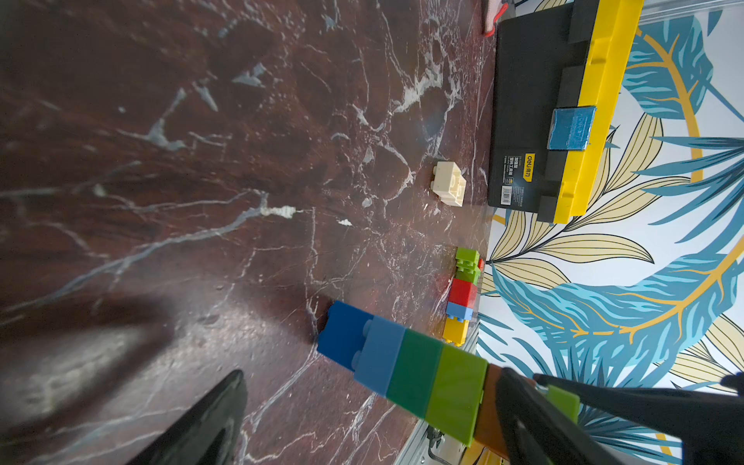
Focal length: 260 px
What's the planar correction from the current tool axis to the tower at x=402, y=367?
Aligning the claw with the tower at x=402, y=367 in the end effector's frame takes 1.4 centimeters to the right and 2.1 centimeters down.

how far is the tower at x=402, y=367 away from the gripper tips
The gap from the gripper tips to the tower at x=402, y=367 is around 3.3 centimeters.

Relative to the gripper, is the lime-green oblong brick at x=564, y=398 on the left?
nope

